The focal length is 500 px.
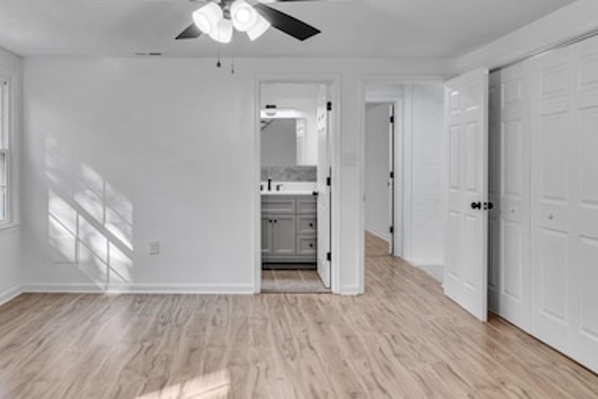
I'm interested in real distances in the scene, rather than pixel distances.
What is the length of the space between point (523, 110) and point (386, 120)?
4.85 meters

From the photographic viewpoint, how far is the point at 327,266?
5249mm

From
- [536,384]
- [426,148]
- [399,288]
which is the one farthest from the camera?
[426,148]

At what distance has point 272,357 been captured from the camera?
340 centimetres

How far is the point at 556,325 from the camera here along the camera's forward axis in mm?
3729

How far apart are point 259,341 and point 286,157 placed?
3826 mm

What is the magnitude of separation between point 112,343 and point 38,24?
2.43 meters

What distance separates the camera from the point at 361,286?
201 inches

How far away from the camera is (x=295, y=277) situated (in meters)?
5.75

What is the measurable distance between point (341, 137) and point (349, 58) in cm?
78

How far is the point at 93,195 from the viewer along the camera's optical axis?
4818 mm

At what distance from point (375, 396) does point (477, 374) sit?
756 mm

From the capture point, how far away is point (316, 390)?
2.93 m

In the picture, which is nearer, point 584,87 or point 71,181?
point 584,87

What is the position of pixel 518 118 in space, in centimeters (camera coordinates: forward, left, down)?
(408, -170, -64)

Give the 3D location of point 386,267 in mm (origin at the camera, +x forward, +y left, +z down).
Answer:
(6394, -1066, 840)

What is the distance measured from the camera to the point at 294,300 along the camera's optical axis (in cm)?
480

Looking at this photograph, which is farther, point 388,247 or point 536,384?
point 388,247

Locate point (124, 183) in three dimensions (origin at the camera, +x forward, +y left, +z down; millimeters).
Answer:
(4834, 1746, -165)

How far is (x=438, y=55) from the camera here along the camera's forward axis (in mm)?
4889

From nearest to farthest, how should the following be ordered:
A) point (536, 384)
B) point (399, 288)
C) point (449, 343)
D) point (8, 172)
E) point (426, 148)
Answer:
point (536, 384)
point (449, 343)
point (8, 172)
point (399, 288)
point (426, 148)

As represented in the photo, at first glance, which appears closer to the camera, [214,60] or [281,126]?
[214,60]

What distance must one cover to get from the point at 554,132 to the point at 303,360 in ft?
7.67
